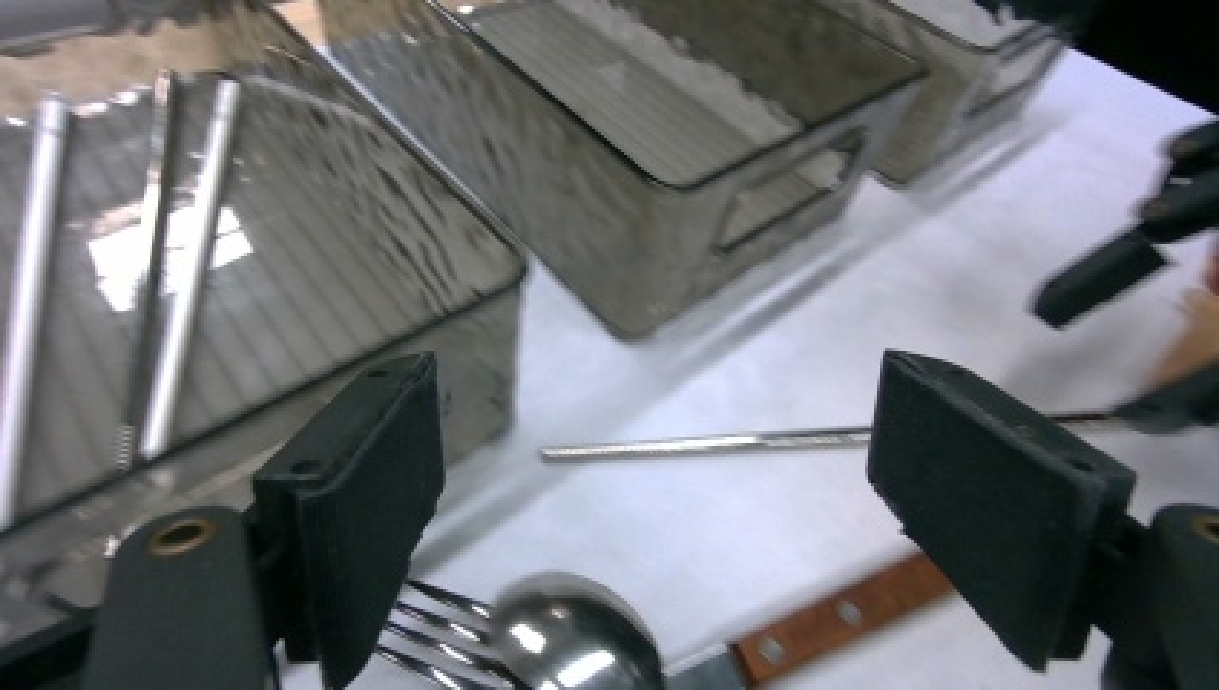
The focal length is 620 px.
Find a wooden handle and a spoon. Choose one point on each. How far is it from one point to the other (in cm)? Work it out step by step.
Wooden handle: pixel (835, 622), depth ≈ 17.7 cm
Spoon: pixel (573, 642), depth ≈ 16.4 cm
Difference in the image plane ≈ 7.4 cm
Depth difference = 17.7 − 16.4 = 1.3 cm
Total distance = √(difference in the image plane² + depth difference²) = √(7.4² + 1.3²) = 7.5 cm
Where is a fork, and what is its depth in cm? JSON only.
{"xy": [441, 631], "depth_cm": 16.9}
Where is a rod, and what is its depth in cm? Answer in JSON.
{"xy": [33, 274], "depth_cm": 22.0}
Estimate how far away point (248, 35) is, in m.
0.251
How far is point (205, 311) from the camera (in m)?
0.223
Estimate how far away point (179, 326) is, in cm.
21.5
